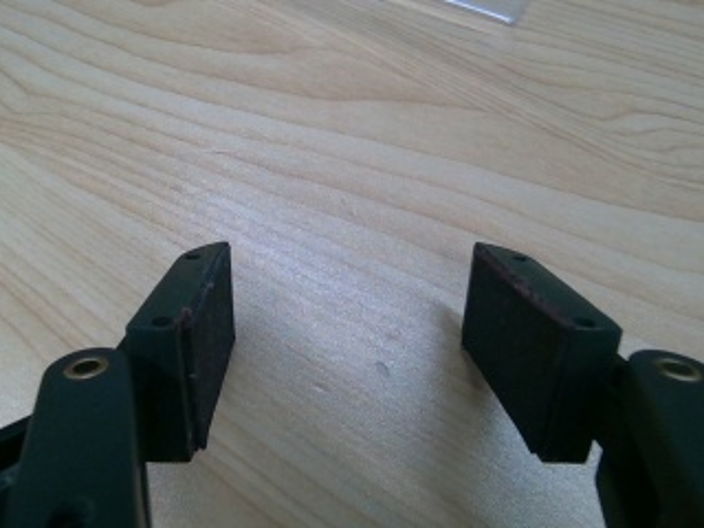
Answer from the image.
- the surface at (361, 480)/the surface at (293, 157) farther from lens: The surface at (293, 157)
- the surface at (511, 210) distance from lens: 0.131 meters
- the surface at (293, 157) → the surface at (315, 111) length: 0.019 meters
- farther object (the surface at (128, 256) | the surface at (152, 359)): The surface at (128, 256)
- shallower of the surface at (238, 427) and the surface at (315, 111): The surface at (238, 427)
